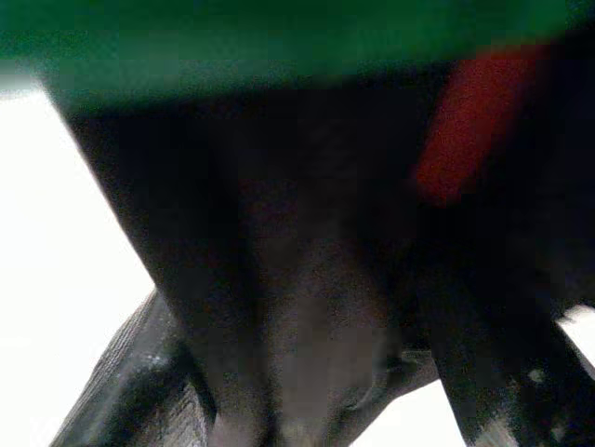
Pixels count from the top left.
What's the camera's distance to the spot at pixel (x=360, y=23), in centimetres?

7

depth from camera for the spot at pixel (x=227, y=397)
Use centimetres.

7

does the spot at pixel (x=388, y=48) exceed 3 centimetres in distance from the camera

Yes.

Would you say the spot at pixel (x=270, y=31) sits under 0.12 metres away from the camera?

Yes.

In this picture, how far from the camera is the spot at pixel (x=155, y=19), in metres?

0.07

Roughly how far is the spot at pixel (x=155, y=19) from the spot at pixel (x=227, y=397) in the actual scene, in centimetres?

7

